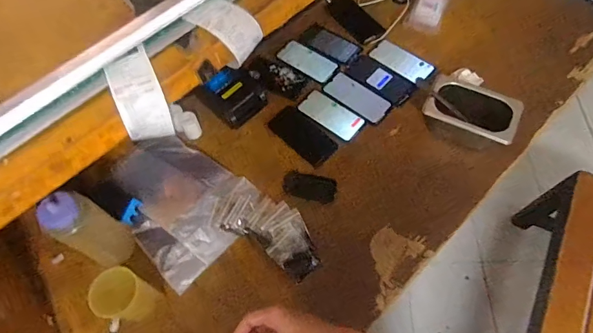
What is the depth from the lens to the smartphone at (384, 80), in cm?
94.9
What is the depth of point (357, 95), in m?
0.928
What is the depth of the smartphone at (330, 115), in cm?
91.8
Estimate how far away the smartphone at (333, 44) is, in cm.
100.7
